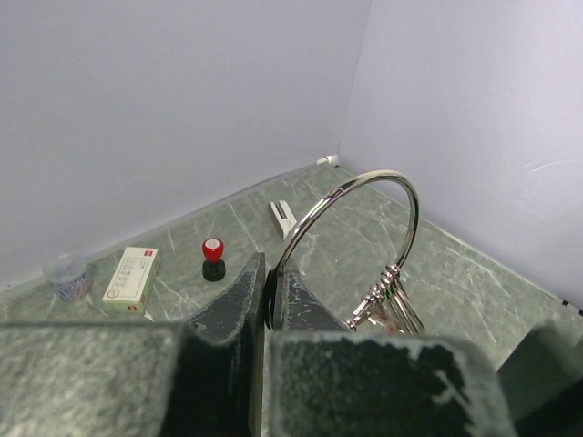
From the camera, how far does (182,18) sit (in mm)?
537

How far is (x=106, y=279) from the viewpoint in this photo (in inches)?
23.68

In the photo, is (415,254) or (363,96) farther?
(363,96)

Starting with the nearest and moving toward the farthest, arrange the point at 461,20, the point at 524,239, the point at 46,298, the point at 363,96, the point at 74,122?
the point at 74,122
the point at 46,298
the point at 461,20
the point at 524,239
the point at 363,96

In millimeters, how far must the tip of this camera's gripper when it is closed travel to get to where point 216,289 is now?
492

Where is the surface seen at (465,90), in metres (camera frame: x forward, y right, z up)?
(0.712, 0.351, 0.263)

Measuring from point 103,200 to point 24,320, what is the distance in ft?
0.71

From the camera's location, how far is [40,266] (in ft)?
1.95

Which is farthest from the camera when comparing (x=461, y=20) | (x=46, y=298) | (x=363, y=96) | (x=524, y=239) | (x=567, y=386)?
(x=363, y=96)

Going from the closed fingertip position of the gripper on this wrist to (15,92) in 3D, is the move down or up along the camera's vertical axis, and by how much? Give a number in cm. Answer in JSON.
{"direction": "up", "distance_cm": 18.3}

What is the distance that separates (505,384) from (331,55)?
2.553 ft

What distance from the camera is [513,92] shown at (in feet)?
2.14

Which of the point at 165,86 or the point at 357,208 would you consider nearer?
the point at 165,86

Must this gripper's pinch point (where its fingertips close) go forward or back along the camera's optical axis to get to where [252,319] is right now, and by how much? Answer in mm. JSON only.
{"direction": "back", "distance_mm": 66}

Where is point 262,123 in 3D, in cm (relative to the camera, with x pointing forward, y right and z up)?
(77.5, -6.0, 21.2)

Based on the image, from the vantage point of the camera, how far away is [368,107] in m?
0.89

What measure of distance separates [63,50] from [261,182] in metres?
0.49

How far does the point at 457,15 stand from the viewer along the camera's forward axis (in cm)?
66.9

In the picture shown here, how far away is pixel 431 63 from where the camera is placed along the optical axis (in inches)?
29.09

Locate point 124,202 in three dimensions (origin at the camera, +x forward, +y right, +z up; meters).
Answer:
(0.648, -0.303, 0.034)

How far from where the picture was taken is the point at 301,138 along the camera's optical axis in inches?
35.16

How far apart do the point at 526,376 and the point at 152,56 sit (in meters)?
0.59

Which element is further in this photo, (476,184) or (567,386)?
(476,184)

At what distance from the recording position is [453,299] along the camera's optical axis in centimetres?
65.2

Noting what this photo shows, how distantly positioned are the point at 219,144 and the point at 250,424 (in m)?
0.69

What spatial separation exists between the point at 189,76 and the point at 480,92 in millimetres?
550

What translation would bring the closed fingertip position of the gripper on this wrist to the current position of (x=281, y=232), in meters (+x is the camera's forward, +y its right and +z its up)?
(0.571, -0.019, -0.004)
